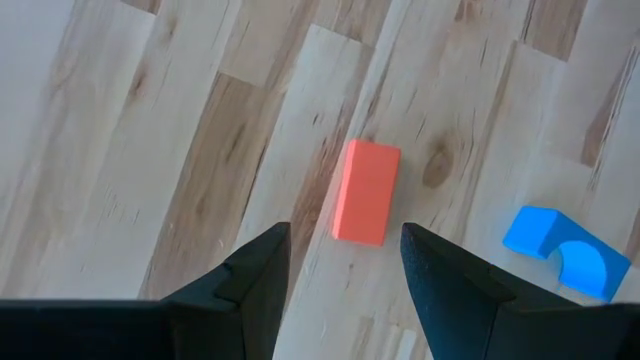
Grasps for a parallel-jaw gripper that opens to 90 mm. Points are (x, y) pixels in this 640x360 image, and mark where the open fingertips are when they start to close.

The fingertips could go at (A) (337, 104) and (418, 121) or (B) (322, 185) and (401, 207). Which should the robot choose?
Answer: B

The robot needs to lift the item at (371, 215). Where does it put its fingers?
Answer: [[322, 184], [403, 200]]

